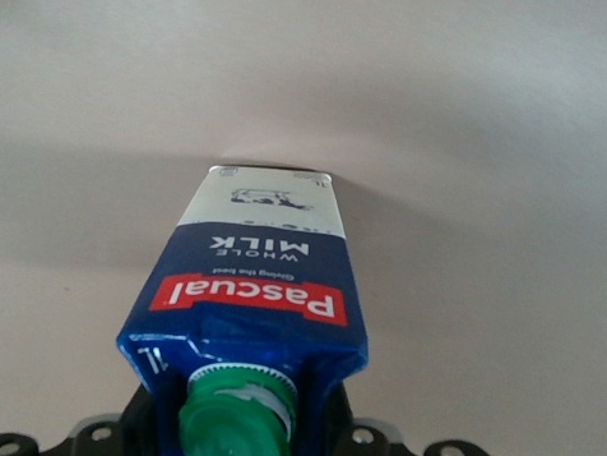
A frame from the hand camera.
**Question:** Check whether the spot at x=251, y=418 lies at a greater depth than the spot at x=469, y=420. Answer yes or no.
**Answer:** No

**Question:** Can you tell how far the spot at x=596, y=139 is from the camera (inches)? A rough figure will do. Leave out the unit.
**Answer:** 13

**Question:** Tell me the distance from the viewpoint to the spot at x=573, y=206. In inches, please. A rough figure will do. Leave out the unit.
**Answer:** 13

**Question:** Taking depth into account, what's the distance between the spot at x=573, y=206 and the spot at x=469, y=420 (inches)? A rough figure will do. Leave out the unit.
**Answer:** 7

